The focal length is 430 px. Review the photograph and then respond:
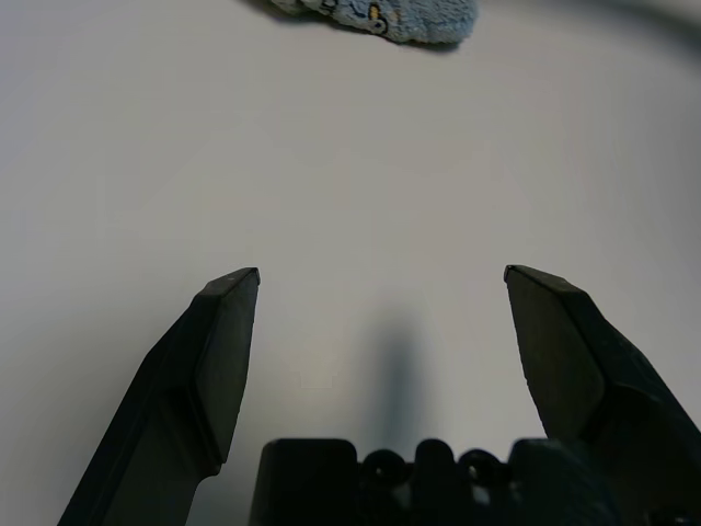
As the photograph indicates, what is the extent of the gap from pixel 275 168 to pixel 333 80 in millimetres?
80

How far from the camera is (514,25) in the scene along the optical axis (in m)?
0.33

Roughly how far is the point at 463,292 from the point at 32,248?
176 millimetres

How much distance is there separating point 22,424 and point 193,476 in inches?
3.40

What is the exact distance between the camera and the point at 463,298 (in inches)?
7.60

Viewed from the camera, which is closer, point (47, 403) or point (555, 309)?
point (555, 309)

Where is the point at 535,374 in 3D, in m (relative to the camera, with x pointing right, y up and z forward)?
(0.044, -0.026, 0.102)

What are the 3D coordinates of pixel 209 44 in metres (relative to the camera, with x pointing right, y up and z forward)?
(-0.081, 0.127, 0.247)

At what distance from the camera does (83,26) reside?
9.14 inches

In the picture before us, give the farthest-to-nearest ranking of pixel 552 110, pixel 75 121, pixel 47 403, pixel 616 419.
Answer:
pixel 552 110, pixel 75 121, pixel 47 403, pixel 616 419

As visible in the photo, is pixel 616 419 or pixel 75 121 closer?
pixel 616 419

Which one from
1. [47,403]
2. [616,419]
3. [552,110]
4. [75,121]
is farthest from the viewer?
[552,110]

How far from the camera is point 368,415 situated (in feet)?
0.52

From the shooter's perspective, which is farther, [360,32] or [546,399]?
[360,32]

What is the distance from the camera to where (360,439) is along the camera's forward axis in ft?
0.50

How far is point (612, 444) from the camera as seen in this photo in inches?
3.00

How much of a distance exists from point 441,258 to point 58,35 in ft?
0.75

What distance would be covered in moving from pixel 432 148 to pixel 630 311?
13.0 centimetres

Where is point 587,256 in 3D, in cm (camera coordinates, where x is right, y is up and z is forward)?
(12.2, 0.4, 22.2)

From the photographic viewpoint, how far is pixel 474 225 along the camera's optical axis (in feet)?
0.71

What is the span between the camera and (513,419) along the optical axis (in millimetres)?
168

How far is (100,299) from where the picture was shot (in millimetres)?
159

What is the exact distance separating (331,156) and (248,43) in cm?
9.8
